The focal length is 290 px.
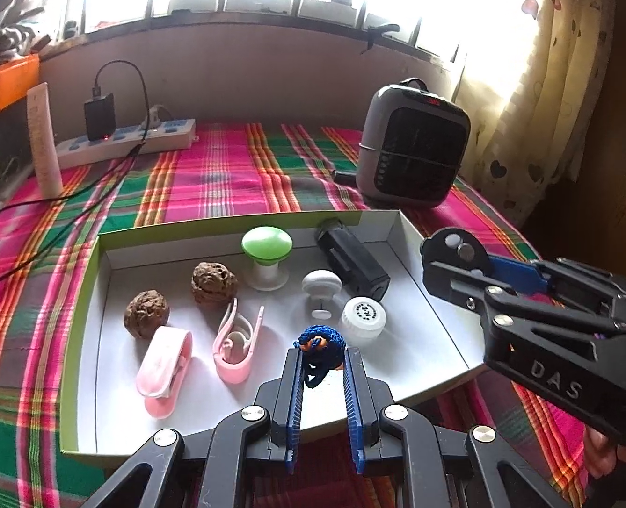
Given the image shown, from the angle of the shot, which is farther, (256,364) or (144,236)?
(144,236)

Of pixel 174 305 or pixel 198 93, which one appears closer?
pixel 174 305

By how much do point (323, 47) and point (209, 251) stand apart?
48.9cm

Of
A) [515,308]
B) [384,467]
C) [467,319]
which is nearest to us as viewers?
[384,467]

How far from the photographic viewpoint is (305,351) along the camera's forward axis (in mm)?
111

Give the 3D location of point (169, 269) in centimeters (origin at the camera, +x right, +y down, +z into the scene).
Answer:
(-10.4, 0.9, 19.0)

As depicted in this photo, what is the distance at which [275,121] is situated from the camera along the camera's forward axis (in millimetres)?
502

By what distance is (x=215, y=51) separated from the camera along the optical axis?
0.41 meters

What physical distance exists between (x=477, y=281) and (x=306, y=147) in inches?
13.91

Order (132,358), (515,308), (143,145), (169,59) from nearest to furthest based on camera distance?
(515,308) → (132,358) → (143,145) → (169,59)

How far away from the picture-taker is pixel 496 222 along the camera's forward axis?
356mm

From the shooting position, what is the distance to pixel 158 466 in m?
0.05

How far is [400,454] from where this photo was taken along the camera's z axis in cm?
5.9

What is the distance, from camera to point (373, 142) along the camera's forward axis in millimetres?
270

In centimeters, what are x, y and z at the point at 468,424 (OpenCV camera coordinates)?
(9.7, 10.4, 13.6)

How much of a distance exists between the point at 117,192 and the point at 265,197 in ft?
0.56

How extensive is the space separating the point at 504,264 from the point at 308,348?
12.2 cm

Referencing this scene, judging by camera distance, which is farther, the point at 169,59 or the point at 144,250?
the point at 169,59

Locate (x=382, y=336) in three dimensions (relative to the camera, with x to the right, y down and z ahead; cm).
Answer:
(4.6, 5.3, 17.8)

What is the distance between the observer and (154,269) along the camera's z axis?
0.614ft

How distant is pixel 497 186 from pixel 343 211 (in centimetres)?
65.2

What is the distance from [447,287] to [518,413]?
12.1cm

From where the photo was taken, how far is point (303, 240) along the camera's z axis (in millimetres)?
221
